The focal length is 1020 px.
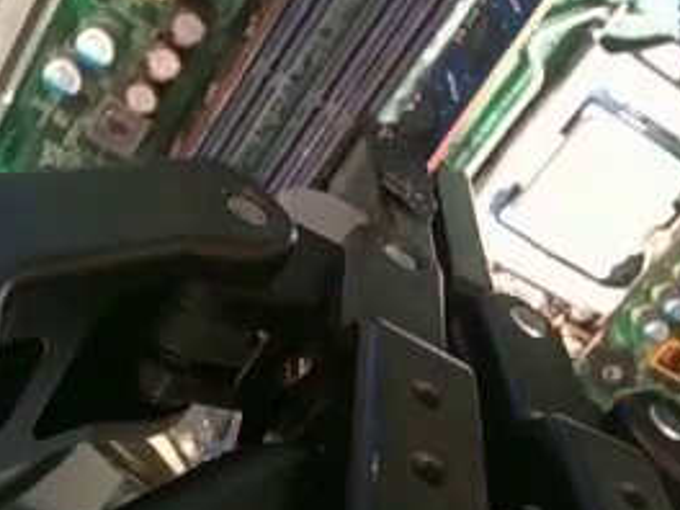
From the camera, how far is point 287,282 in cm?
11.3

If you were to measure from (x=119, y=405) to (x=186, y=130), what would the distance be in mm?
112

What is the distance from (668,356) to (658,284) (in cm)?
2.0

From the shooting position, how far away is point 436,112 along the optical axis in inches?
6.68

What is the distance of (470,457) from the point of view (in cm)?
8.8

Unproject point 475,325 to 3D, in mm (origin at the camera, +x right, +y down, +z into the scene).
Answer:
(17, 9, 125)

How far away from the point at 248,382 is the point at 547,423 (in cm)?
3.3

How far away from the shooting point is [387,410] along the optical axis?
0.09m

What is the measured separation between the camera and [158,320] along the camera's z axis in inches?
4.13

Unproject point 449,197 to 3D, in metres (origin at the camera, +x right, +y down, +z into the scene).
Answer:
(0.016, -0.009, 0.151)

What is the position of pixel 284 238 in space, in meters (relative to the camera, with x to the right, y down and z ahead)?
(-0.006, -0.002, 0.112)

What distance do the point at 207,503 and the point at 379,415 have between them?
0.02 m

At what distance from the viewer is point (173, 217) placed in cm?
10.4

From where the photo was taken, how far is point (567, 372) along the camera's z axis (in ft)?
0.40

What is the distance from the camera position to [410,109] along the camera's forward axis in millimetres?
174

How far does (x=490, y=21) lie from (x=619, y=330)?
104 millimetres

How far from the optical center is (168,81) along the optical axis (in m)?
0.21

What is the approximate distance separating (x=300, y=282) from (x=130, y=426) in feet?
0.08
